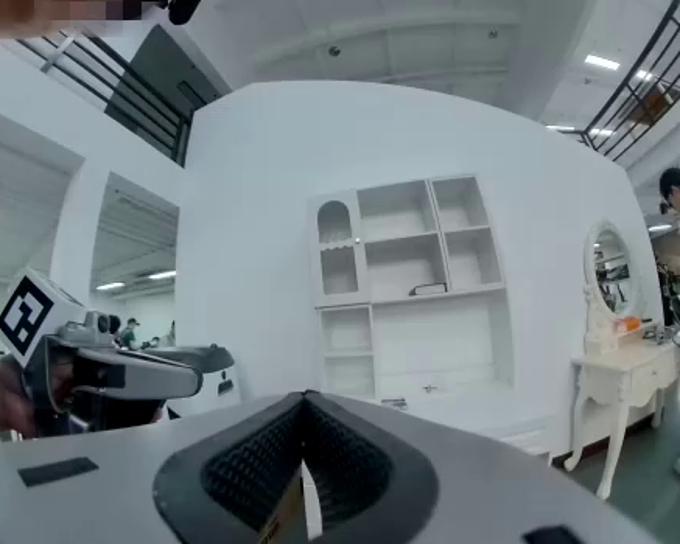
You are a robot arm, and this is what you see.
Query: Need the closer of the point at (389, 254) and the point at (213, 205) to the camera.
Result: point at (389, 254)
Query: Guess how far the point at (136, 224) is from the lens. Measure in m.
Result: 1.94
Query: The point at (195, 201) is how far from the camera, in m?
Result: 1.78
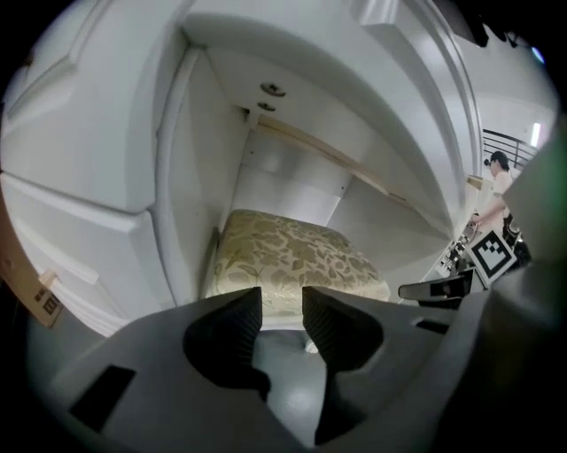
Query: Need the closer of the point at (244, 158) and the point at (319, 200) to the camera.
Result: point at (244, 158)
Query: Guess how far the point at (337, 157) is from the lens. Measure in m.
Result: 0.34
Query: The point at (311, 189) is how far from the camera, in m?
Result: 0.71
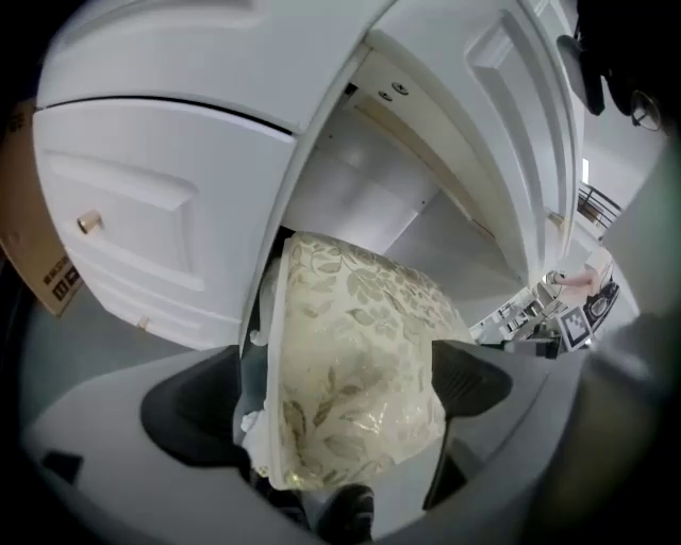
Query: Need the closer of the point at (302, 187) and the point at (369, 141) to the camera.
Result: point at (369, 141)
Query: Guess how far the point at (392, 175) is from the lens. Measure in m.
Result: 0.62
Query: The point at (485, 310) is how far from the camera, in m?
Result: 0.40
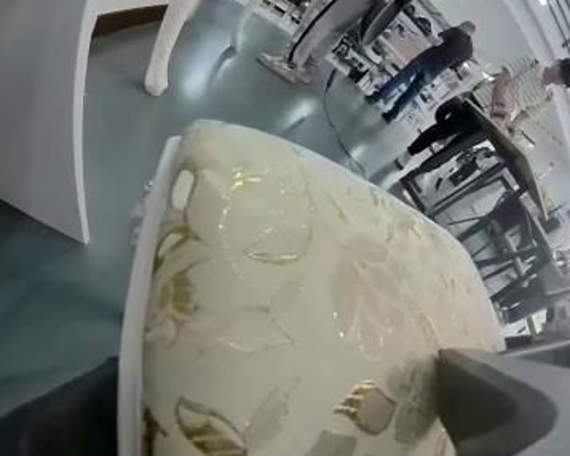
Query: Need the closer of the point at (377, 61) and the point at (227, 144) to the camera.
Result: point at (227, 144)
Query: Guess how far the point at (318, 163) is from the lens. Measure in m.
Result: 0.12
Query: The point at (273, 169) is how far from the camera, in m?
Result: 0.10
